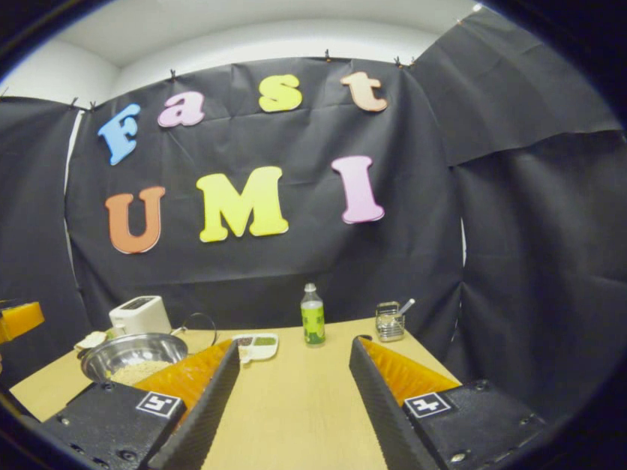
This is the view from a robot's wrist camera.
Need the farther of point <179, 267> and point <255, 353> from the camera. Looks like point <179, 267>.
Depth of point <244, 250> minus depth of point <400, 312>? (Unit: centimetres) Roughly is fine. That's about 30 cm.
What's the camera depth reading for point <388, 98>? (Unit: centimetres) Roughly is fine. I'd estimate 96 cm.
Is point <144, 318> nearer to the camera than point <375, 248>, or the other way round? Point <144, 318>, by the look of it.
